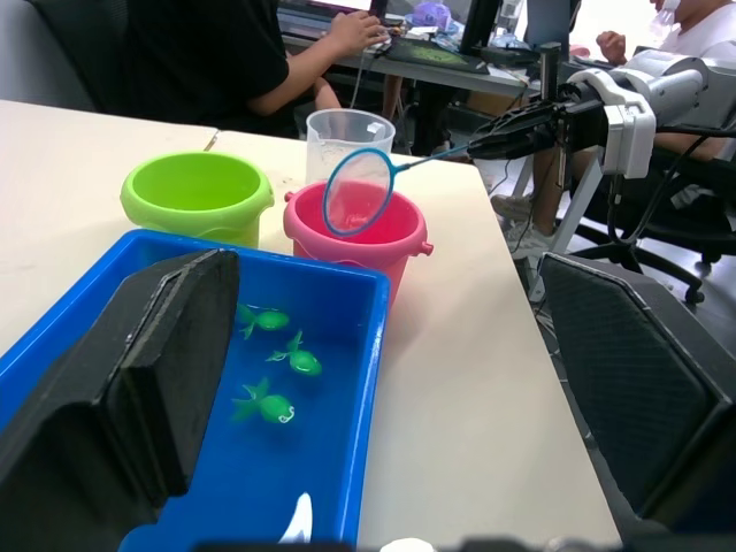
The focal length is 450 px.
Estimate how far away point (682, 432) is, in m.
0.060
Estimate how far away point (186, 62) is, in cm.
86.0
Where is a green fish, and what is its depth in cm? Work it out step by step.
Position in the image: (274, 407)
Endpoints: (232, 399), (289, 402)
Size in pixels = sqrt((289 - 232)^2 + (402 - 399)^2) = 57 px
Physical size: about 3.6 cm
Depth = focal length * physical size / size in pixels = 450 * 3.6 / 57 = 28.4 cm
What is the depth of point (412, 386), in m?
0.331
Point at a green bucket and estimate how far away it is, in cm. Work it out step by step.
Position in the image: (167, 194)
Endpoints: (125, 180), (270, 206)
Size in pixels = sqrt((270 - 125)^2 + (206 - 180)^2) = 147 px
Physical size: about 11.5 cm
Depth = focal length * physical size / size in pixels = 450 * 11.5 / 147 = 35.2 cm
